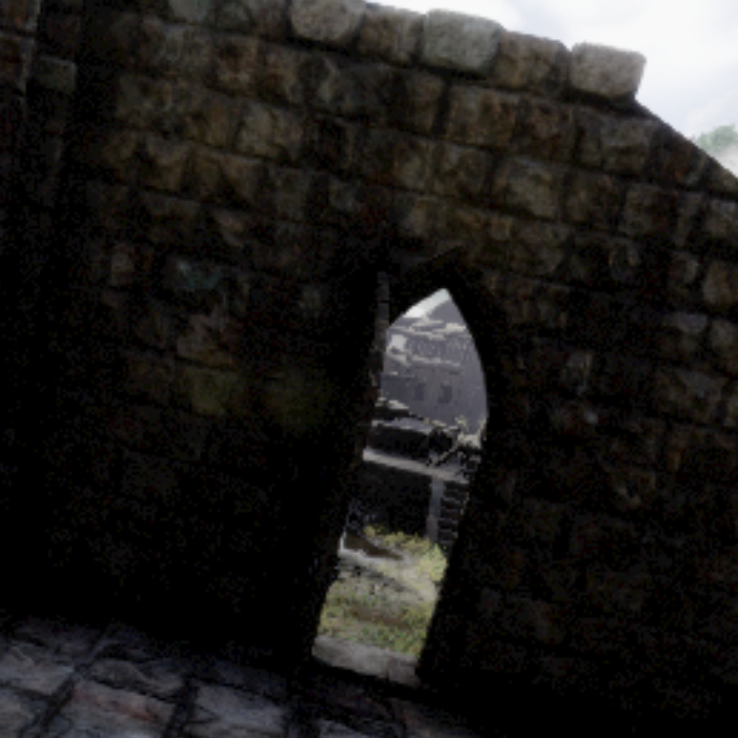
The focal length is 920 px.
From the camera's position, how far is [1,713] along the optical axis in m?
6.23

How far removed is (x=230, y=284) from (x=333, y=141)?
4.99 ft

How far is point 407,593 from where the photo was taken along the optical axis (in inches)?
731

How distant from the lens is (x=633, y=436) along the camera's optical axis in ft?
28.8

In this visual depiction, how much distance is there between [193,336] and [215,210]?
1145 millimetres

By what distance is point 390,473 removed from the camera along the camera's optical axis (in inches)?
944

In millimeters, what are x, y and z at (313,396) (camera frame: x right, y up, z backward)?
(-567, -284, -8676)

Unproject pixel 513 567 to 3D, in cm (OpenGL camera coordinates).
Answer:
(132, -192, -883)

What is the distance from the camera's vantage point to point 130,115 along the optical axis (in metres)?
8.47

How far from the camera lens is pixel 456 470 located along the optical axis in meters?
26.6

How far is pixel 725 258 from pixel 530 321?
1665mm

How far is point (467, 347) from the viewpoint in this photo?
194ft

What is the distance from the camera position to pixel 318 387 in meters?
8.68

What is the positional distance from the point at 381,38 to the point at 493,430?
141 inches

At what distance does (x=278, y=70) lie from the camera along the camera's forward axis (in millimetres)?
8482

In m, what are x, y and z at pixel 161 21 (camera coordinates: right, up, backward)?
(-1.89, 3.00, -8.43)
